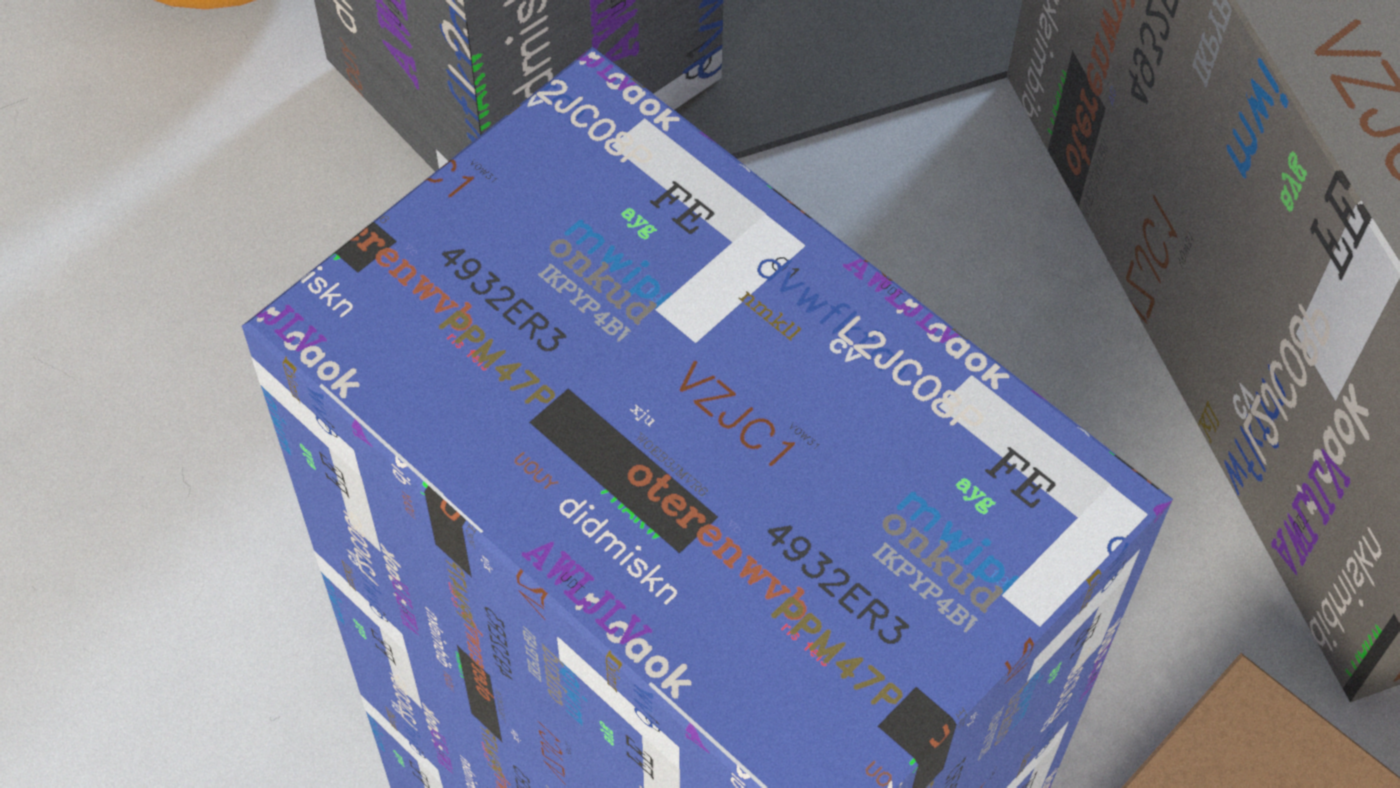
Query: Find the depth of the spot at pixel column 1211, row 586.
a) 18 inches b) 11 inches
Result: a
Query: farther from camera: the spot at pixel column 109, row 92 or the spot at pixel column 1340, row 249?
a) the spot at pixel column 109, row 92 b) the spot at pixel column 1340, row 249
Result: a
Query: I want to know how far the spot at pixel column 1246, row 728 is from the spot at pixel column 902, row 576.
a) 1 inch b) 7 inches c) 3 inches
Result: b
Query: 5.8 inches: is the spot at pixel column 659, row 138 farther than that from the camera?
a) No b) Yes
Result: b
